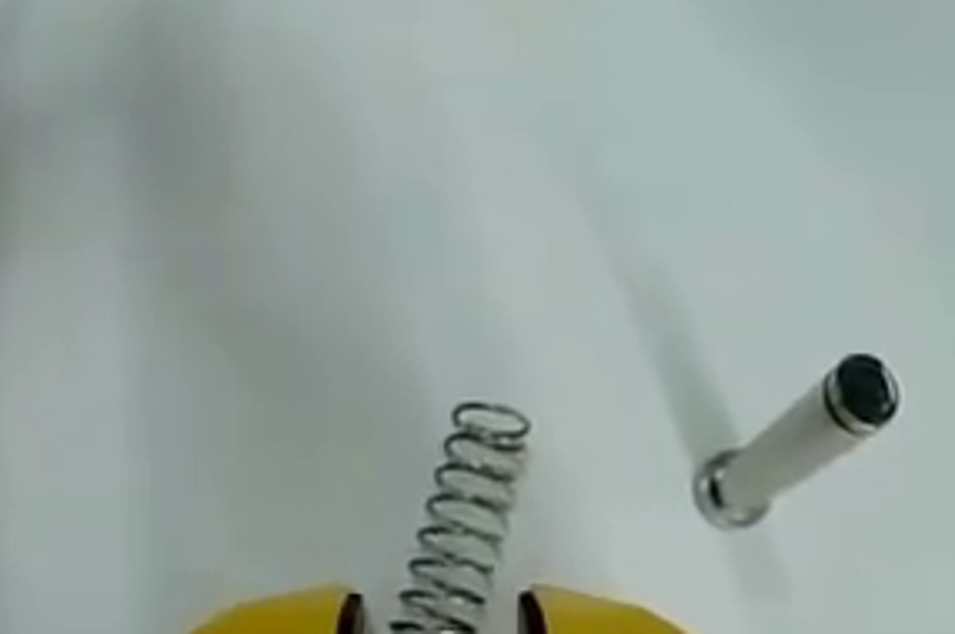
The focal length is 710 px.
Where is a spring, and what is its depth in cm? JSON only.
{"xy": [459, 558], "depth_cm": 13.1}
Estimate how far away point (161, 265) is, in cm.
17.0
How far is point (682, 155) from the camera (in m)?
0.18
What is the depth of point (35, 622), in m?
0.13
